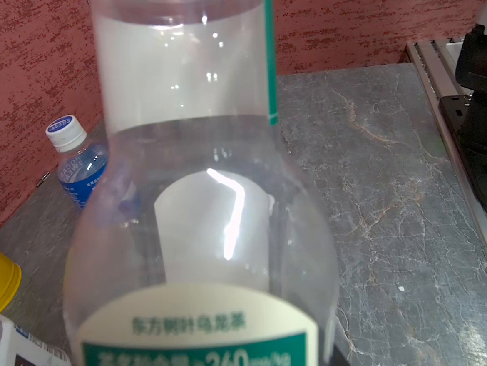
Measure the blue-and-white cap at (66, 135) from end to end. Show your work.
Real size ≈ 3.4 cm
Endpoints: (56, 119), (76, 149)
Size in the image = √((76 - 56)² + (149 - 119)²) = 36 px
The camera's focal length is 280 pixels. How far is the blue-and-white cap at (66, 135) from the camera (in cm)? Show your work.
Distance from the camera = focal length · real size / size in the image = 280 · 3.4 / 36 = 26.4 cm
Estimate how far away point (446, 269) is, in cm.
28.3
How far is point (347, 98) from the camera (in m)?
0.53
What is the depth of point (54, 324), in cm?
35.1
